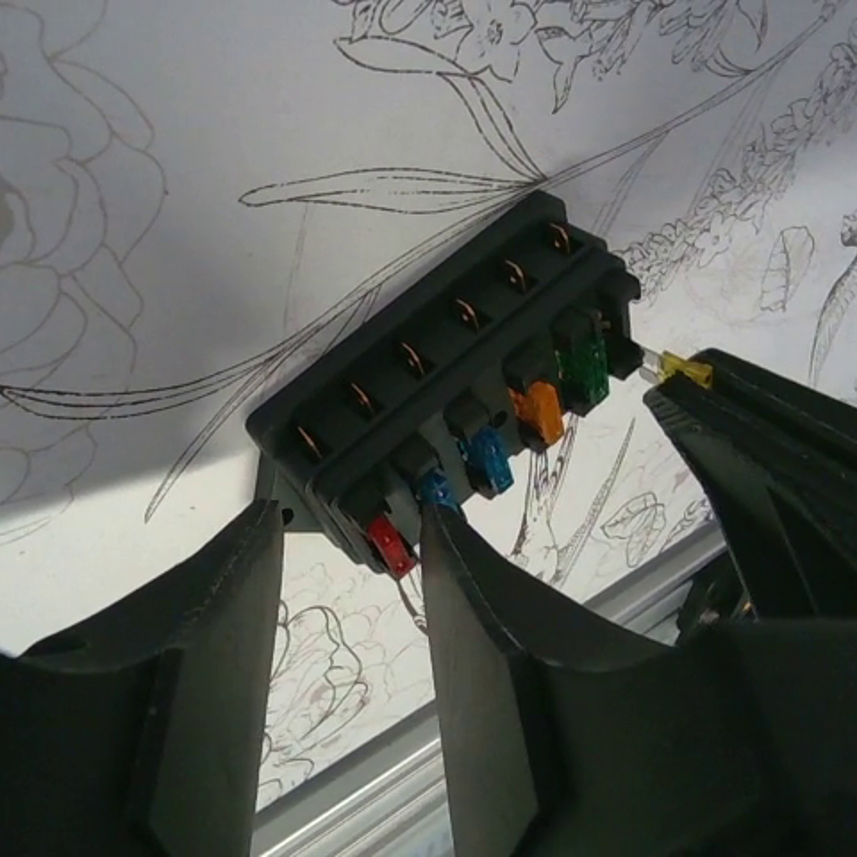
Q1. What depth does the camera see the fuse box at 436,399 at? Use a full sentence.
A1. In this image, the depth of the fuse box at 436,399 is roughly 15 centimeters.

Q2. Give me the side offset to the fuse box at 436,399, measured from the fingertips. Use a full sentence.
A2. Lining my fingers up with the fuse box at 436,399 takes a sideways move of 2 centimeters to the right.

